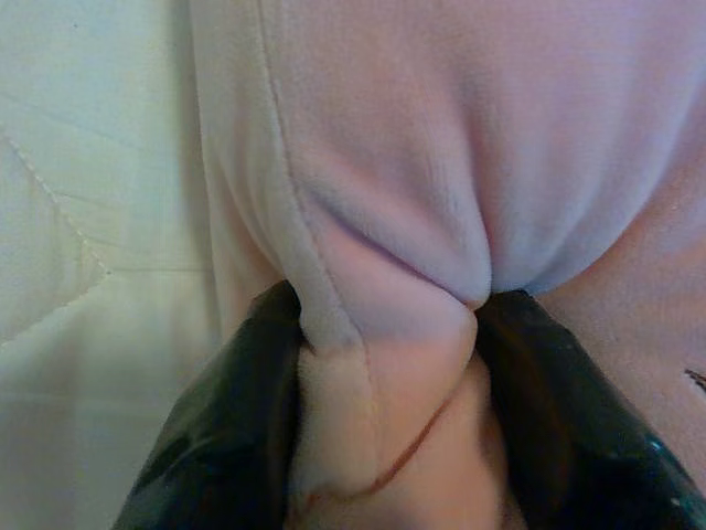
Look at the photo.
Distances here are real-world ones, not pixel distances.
Q: Can you measure point x=84, y=94 to point x=491, y=480? Round it.
A: approx. 13 cm
Q: Is point x=491, y=480 nearer the camera than point x=84, y=94 is? Write 1 for yes and 0 for no.
A: 1
Q: Report the depth value at point x=86, y=288. Round it.
A: approx. 11 cm
Q: Please determine how far apart point x=86, y=288 and point x=436, y=313 are. Round it.
A: approx. 9 cm
Q: Taking 4.3 cm as the threshold, is point x=436, y=313 beyond it from the camera? Write 1 for yes and 0 for no.
A: 1
